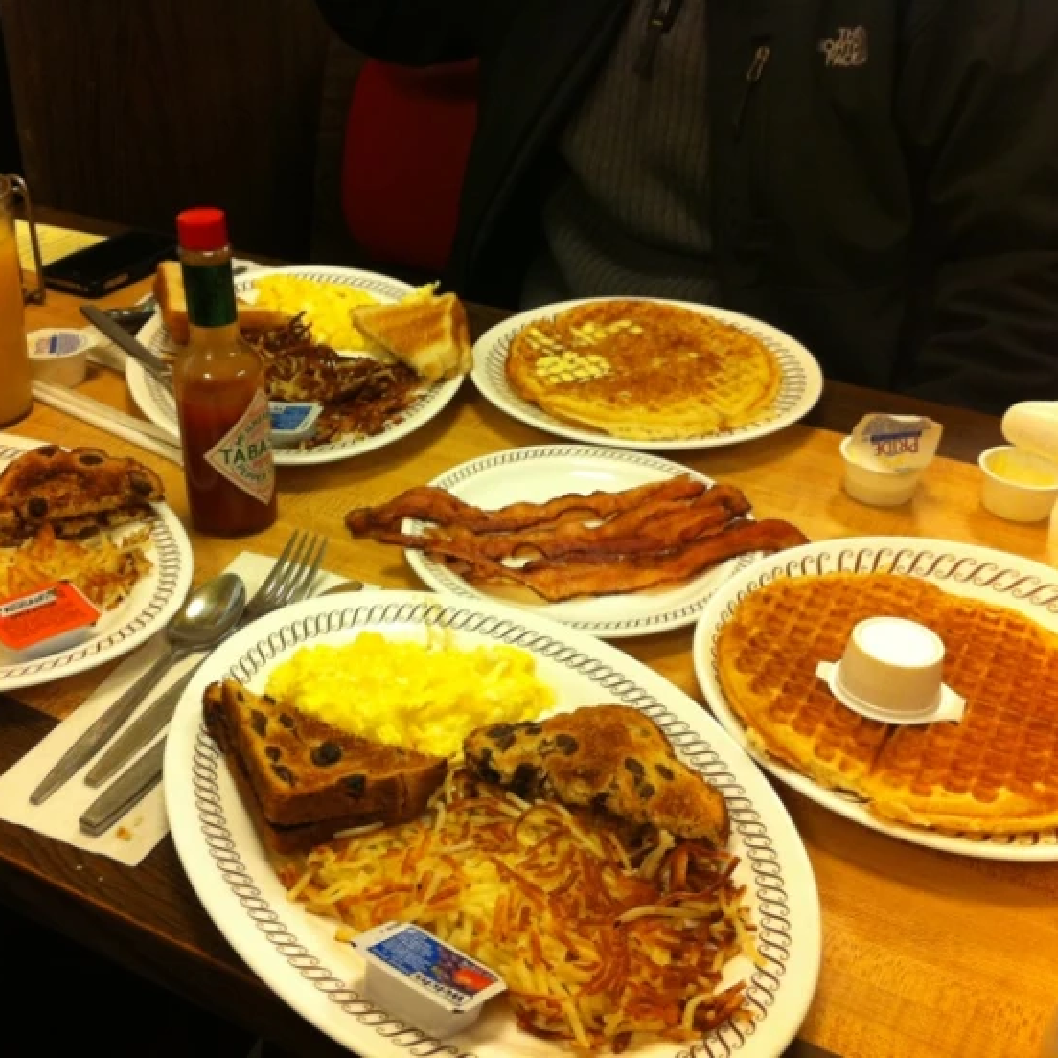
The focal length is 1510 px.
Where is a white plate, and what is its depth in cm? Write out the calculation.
Position in the image: (552, 483)
Edges: (441, 476), (710, 595)
Size in the image = √((710 − 441)² + (595 − 476)²) = 294 px
True size ≈ 15.4 cm
Distance = focal length × true size ÷ size in the image = 1510 × 15.4 ÷ 294 = 79.1 cm
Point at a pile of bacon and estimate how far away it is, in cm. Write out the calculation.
Position in the image: (579, 535)
Edges: (357, 535), (802, 535)
Size in the image = 802 − 357 = 445 px
True size ≈ 21.6 cm
Distance = focal length × true size ÷ size in the image = 1510 × 21.6 ÷ 445 = 73.3 cm
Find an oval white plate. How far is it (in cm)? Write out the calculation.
Position in the image: (529, 413)
Edges: (472, 370), (821, 386)
Size in the image = √((821 − 472)² + (386 − 370)²) = 349 px
True size ≈ 20.5 cm
Distance = focal length × true size ÷ size in the image = 1510 × 20.5 ÷ 349 = 88.7 cm
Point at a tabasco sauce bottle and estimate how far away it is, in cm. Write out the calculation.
Position in the image: (219, 391)
Edges: (200, 211), (238, 533)
Size in the image = √((238 − 200)² + (533 − 211)²) = 324 px
True size ≈ 15.0 cm
Distance = focal length × true size ÷ size in the image = 1510 × 15.0 ÷ 324 = 69.9 cm
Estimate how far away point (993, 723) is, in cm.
63.0
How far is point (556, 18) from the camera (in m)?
1.13
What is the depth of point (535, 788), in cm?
57.6
